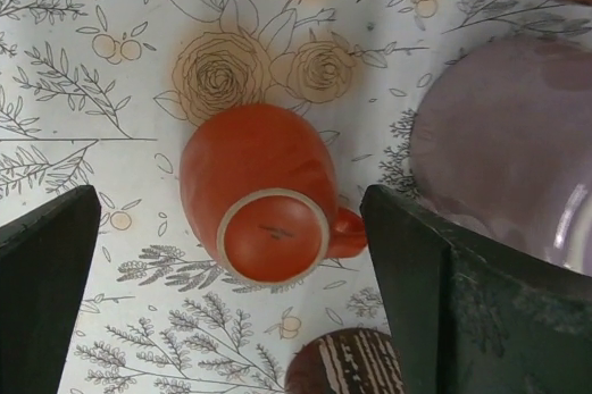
| gripper advance to level with the greyish-mauve mug at (531, 131) (metres) | 0.017 |
| sideways move to the greyish-mauve mug at (531, 131) (metres) | 0.093 right |
| side offset the small orange cup at (264, 199) (metres) | 0.011 right |
| the small orange cup at (264, 199) depth estimate (metres) | 0.159 |
